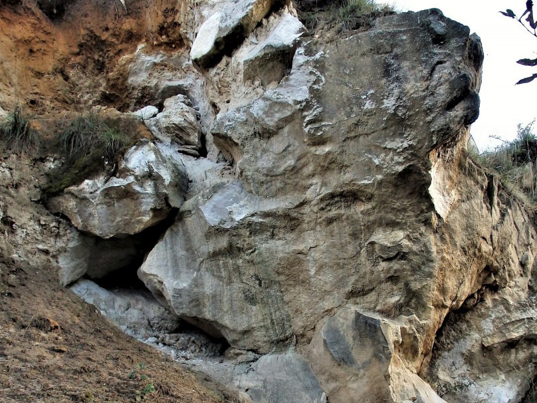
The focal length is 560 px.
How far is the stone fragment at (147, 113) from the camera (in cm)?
591.8
